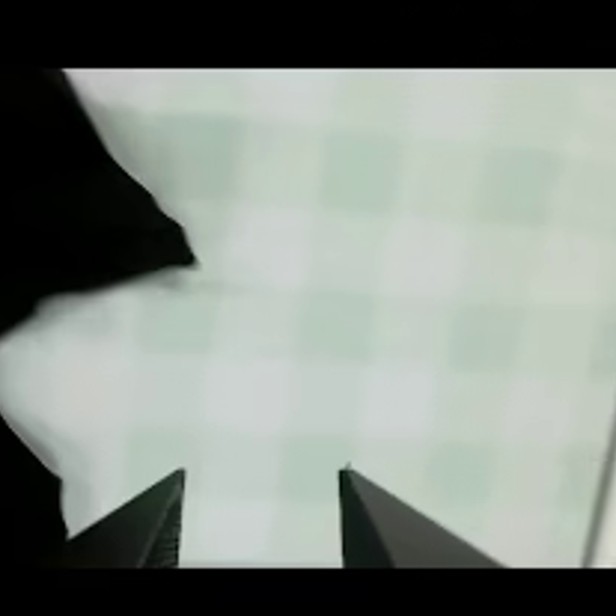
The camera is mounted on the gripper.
> Is the camera closer to the spot at pixel column 376, row 540 than to the spot at pixel column 203, row 159? Return a boolean.
true
> Depth reading at the spot at pixel column 272, row 513 in centimeters?
37.1
> Between the spot at pixel column 284, row 215 and the spot at pixel column 203, row 159, how far is it in centimeters?
4.7
> How far from the camera would you say the spot at pixel column 284, row 215 is in centimeters?
33.9
> How far back from the lens is the spot at pixel column 394, row 471 in centimeters?
37.8
> Compute the depth of the spot at pixel column 248, row 444 in camera coordinates. Answer in centimeters.
36.0
